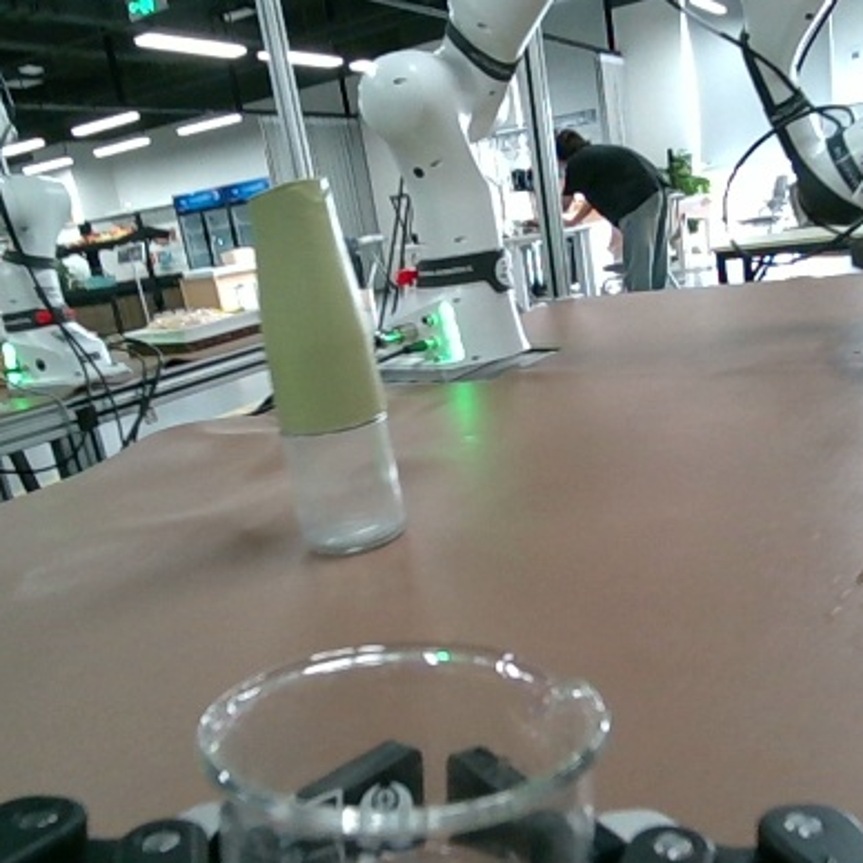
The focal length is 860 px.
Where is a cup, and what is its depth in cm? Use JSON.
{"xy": [410, 750], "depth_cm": 14.2}
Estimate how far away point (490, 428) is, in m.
0.82
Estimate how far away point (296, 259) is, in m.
0.52
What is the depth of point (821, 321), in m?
1.14
